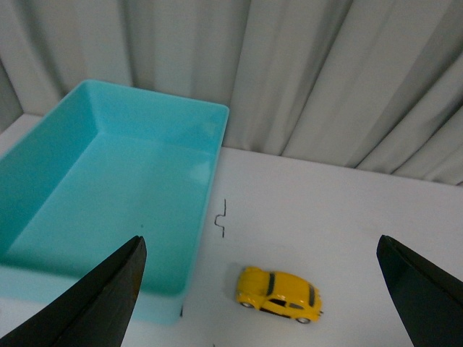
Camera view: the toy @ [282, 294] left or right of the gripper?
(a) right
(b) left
a
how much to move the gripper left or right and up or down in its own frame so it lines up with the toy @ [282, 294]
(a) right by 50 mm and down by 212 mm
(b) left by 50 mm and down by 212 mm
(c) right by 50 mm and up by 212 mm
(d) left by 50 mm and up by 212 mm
a
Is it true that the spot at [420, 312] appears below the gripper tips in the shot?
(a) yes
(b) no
a
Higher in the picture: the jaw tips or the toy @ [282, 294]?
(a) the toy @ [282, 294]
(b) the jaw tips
b
